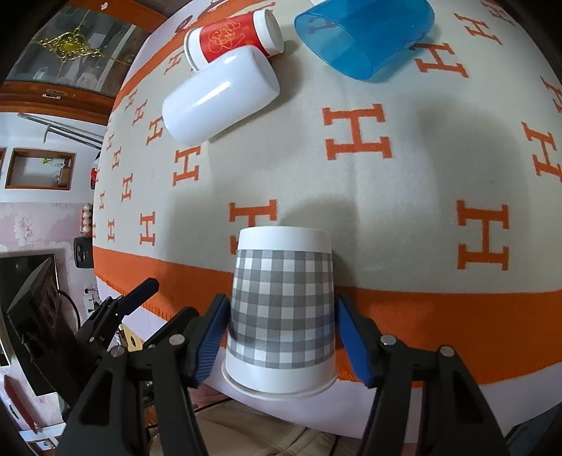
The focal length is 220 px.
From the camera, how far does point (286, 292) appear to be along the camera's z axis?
0.317 ft

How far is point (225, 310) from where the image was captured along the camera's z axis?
10.9 centimetres

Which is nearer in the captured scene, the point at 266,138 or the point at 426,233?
the point at 426,233

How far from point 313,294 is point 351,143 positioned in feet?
0.334

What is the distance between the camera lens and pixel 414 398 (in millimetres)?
110

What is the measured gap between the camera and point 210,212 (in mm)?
188

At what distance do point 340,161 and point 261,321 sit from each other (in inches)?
4.36

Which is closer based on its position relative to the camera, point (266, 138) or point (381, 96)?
point (381, 96)

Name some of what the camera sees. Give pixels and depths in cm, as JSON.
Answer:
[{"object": "cup", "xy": [281, 301], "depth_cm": 9.6}]

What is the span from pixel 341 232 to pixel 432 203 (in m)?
0.064

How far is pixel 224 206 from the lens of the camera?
0.180m

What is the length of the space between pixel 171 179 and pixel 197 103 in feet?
0.366

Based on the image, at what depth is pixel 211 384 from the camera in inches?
8.22

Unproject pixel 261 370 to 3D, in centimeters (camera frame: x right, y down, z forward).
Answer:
(-1.0, 6.2, 9.0)

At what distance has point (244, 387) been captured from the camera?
3.58 inches

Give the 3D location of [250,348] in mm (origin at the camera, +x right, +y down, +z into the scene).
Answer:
(-15, 52, 94)

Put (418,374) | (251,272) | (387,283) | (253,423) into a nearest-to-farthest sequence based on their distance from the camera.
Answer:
(418,374), (251,272), (387,283), (253,423)

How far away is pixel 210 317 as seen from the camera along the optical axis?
3.66 inches
